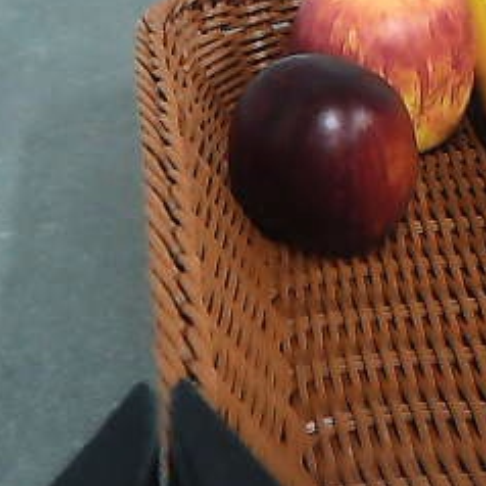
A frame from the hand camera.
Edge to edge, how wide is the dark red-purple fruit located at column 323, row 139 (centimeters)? 6.2 cm
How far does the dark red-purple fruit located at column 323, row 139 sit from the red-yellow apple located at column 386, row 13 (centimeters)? 6.7 cm
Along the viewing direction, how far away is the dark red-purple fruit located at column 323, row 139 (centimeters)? 29.4 cm
